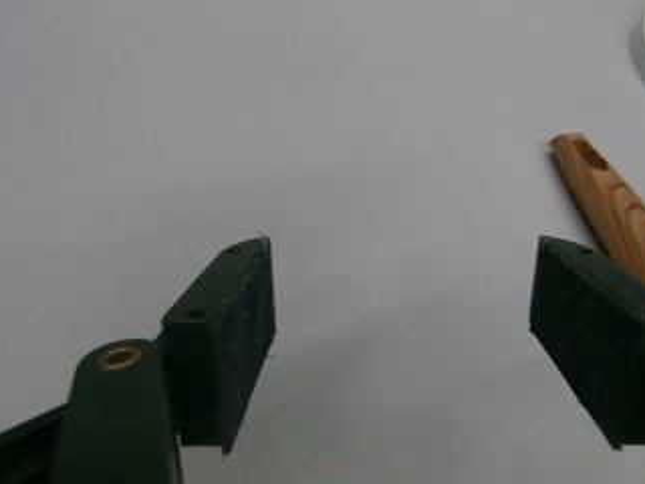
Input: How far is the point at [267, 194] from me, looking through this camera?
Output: 166 mm
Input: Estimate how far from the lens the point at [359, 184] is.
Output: 171 mm
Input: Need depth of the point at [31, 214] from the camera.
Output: 156 mm
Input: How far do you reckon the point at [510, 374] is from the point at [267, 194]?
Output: 104 mm
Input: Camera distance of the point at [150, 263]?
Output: 146 mm
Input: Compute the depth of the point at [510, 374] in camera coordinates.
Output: 127 mm
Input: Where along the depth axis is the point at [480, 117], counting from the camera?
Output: 202 mm
